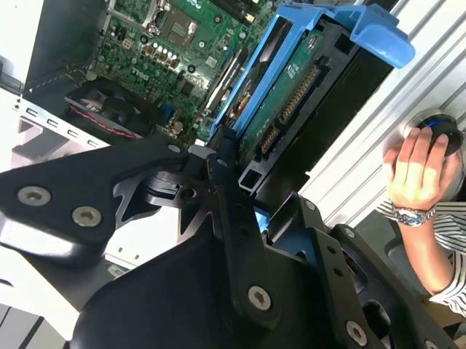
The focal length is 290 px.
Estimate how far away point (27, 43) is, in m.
0.273
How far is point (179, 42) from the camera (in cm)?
39.6
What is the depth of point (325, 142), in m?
0.122
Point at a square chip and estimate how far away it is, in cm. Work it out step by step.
Location: (180, 27)
Opposite edges: (165, 20), (193, 36)
Size in pixels = sqrt((193 - 165)^2 + (36 - 20)^2) = 32 px
Physical size ≈ 4.1 cm
Distance from the camera = focal length * physical size / size in pixels = 290 * 4.1 / 32 = 37.2 cm
